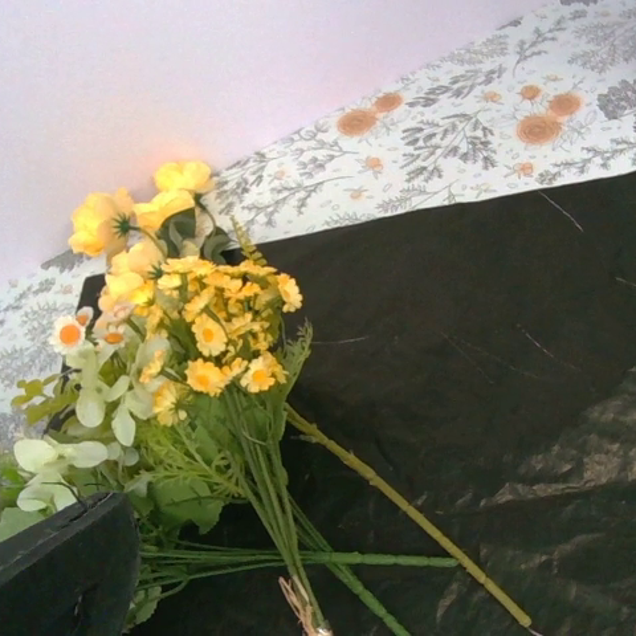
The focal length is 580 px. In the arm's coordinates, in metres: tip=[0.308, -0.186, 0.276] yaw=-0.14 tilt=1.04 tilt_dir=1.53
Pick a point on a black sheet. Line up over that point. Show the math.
Black sheet: at (574, 367)
Going straight down, the gripper lands: below the picture
Offset right in the picture ≈ 0.071 m
Offset up in the picture ≈ 0.167 m
Picture right, in the arm's axes = (cos(yaw), sin(yaw)) = (cos(-0.14), sin(-0.14)) = (0.990, -0.140)
Picture up, in the arm's axes = (-sin(yaw), cos(yaw)) = (0.140, 0.990)
Move = offset right · picture right + offset up · picture up = 0.071 · (0.990, -0.140) + 0.167 · (0.140, 0.990) = (0.094, 0.155) m
New position = tip + move = (0.308, -0.186) + (0.094, 0.155) = (0.402, -0.031) m
Length of the move = √(0.094² + 0.155²) = 0.181 m
Lined up to begin with (within 0.02 m)? 0.181 ≥ 0.02, so no
